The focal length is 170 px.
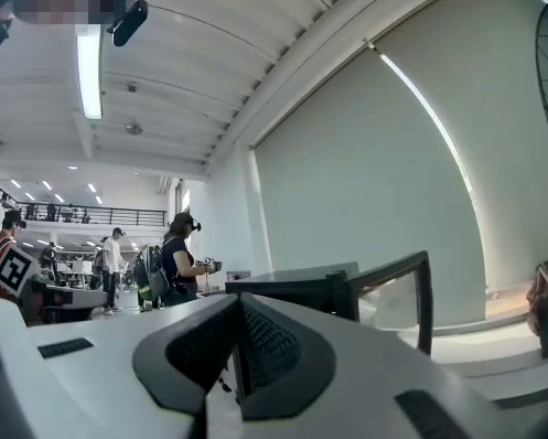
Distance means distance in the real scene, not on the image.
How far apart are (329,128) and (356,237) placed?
3.018 feet

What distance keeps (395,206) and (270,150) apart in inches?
55.31

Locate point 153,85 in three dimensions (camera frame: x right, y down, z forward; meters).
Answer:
(-1.180, -1.401, 1.138)

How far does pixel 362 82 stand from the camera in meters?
1.058

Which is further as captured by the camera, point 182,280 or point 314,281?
point 182,280

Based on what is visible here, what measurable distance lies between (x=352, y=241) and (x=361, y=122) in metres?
0.888

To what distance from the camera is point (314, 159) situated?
144.4 cm

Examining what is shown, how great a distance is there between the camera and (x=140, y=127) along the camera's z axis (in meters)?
1.246

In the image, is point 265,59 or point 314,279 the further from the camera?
point 265,59

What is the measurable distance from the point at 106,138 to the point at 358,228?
3.145 metres

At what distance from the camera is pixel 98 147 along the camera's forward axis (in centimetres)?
150.6

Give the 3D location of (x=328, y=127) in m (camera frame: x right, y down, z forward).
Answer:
(0.488, -0.785, 1.331)

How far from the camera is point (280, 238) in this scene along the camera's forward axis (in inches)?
68.59

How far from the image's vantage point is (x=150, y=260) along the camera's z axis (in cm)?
105.4

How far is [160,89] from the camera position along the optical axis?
3.999ft

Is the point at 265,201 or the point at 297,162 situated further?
the point at 265,201

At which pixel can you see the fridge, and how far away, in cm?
(299, 290), 40.2 cm

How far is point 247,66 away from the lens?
4.310ft
